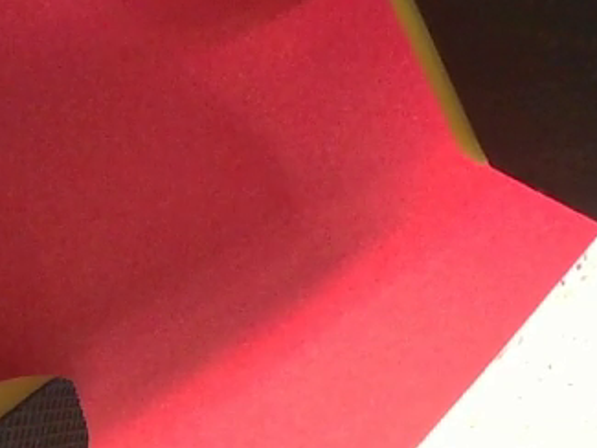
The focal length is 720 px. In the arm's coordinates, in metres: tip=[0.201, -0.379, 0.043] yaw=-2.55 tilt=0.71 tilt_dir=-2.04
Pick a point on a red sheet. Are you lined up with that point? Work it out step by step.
Red sheet: pixel (133, 153)
Where the gripper would land if lowered straight down: (290, 335)
Gap right in the image ≈ -0.024 m
Gap up in the image ≈ 0.033 m
Image right, in the arm's axes = (cos(yaw), sin(yaw)) = (cos(-2.55), sin(-2.55)) = (-0.830, -0.558)
Image up, in the arm's axes = (-sin(yaw), cos(yaw)) = (0.558, -0.830)
Move = gap right · image right + gap up · image up = -0.024 · (-0.830, -0.558) + 0.033 · (0.558, -0.830) = (0.038, -0.014) m
New position = tip + move = (0.201, -0.379) + (0.038, -0.014) = (0.239, -0.393) m
Length of the move = √(0.038² + (-0.014)²) = 0.040 m
Lined up (within 0.02 m)? 0.040 ≥ 0.02, so no
